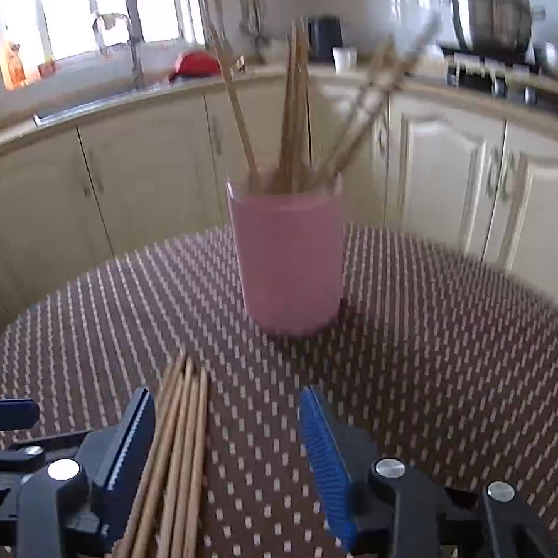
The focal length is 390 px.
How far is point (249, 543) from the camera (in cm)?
19.0
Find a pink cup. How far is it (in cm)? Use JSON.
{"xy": [289, 238], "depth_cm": 26.1}
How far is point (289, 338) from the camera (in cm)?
31.5
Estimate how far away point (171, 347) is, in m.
0.325
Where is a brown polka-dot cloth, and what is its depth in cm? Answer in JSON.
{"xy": [474, 382], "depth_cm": 24.6}
